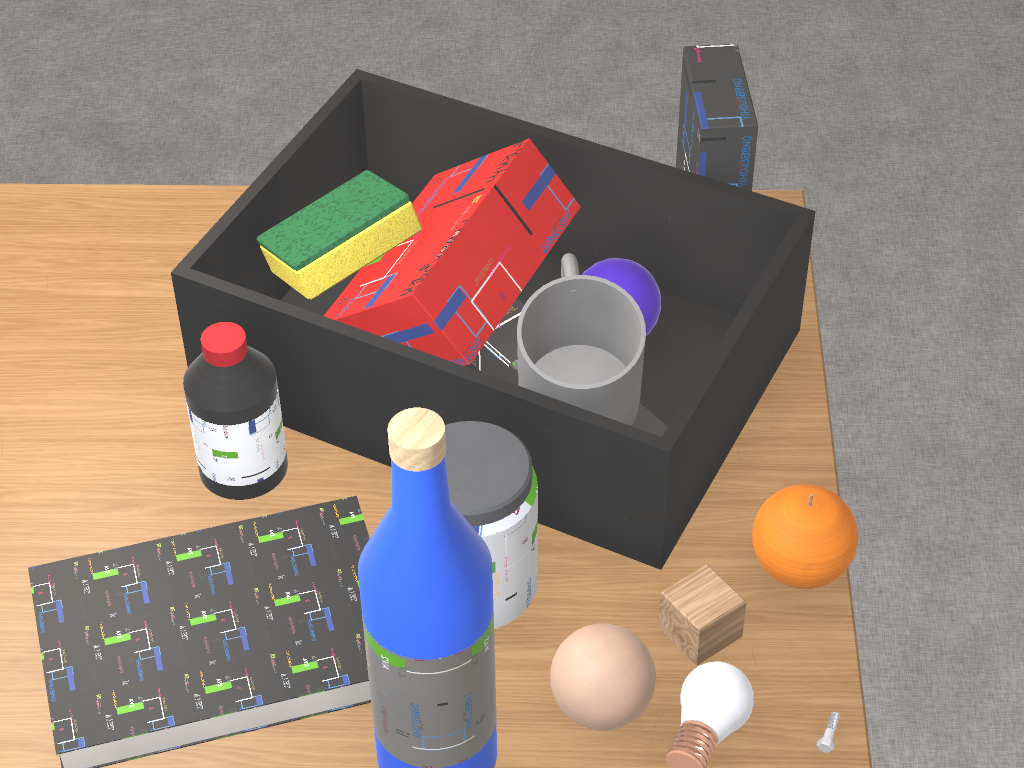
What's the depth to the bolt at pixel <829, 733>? 1.26 meters
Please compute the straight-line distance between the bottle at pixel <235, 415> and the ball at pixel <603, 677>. 0.31 meters
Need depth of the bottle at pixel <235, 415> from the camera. 1.35 meters
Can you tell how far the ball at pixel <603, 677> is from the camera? 1.23 meters
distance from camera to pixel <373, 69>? 2.87 meters
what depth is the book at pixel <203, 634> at 1.30 meters
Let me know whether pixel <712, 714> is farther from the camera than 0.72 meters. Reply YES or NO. YES
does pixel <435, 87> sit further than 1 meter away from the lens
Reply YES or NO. YES
